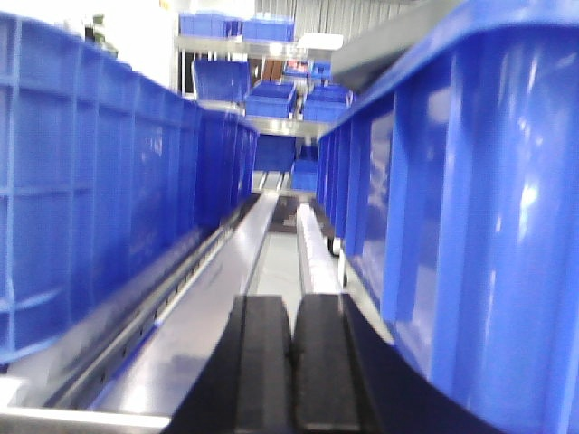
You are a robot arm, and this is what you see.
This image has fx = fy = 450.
Report the point-to-point distance between pixel (525,401) and pixel (555,78).
[A] 11.8 cm
[B] 6.5 cm
[C] 21.3 cm
Answer: [A] 11.8 cm
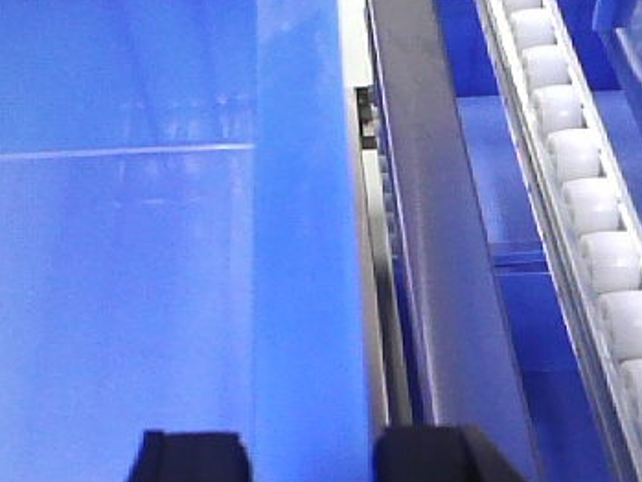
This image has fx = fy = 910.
Report the point-to-point distance between pixel (32,34) and the rail at pixel (424,195).
[A] 15.1 cm
[B] 32.3 cm
Answer: [A] 15.1 cm
